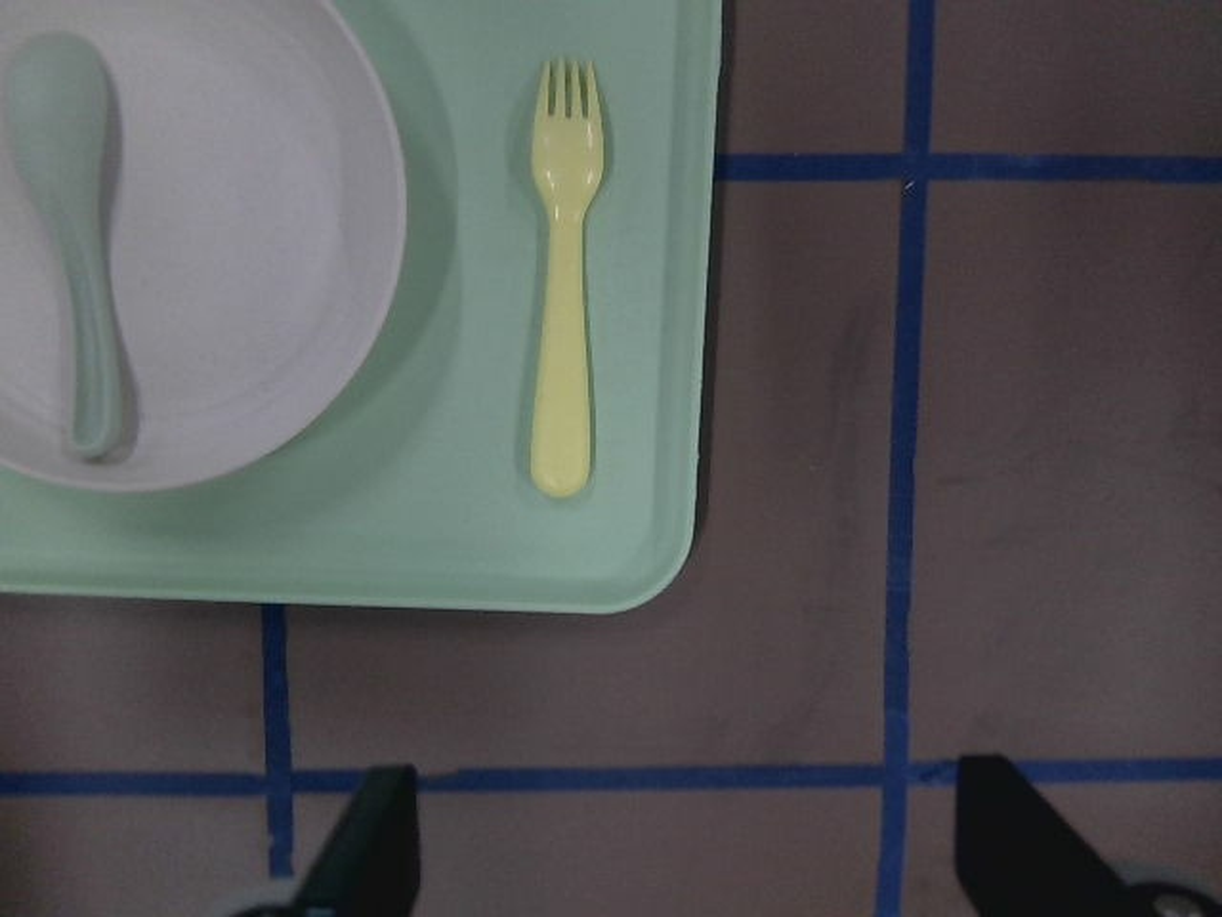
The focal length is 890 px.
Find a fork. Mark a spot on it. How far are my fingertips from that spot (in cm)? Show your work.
Where the fingertips would meet: pixel (680, 780), depth ≈ 16.0 cm
Fork: pixel (566, 157), depth ≈ 32.2 cm
Ahead = object depth − fingertip depth = 32.2 − 16.0 = 16.2 cm
Right of the fingertips ≈ -2.9 cm
Down from the fingertips ≈ -16.8 cm
Total distance = √(ahead² + right² + down²) = √(16.2² + (-2.9)² + (-16.8)²) = 23.5 cm
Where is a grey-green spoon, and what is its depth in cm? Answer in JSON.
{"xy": [58, 90], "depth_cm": 31.1}
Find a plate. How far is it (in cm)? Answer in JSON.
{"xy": [256, 209], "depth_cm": 32.8}
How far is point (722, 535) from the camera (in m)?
0.34
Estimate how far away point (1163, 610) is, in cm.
35.0
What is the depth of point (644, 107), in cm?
32.8
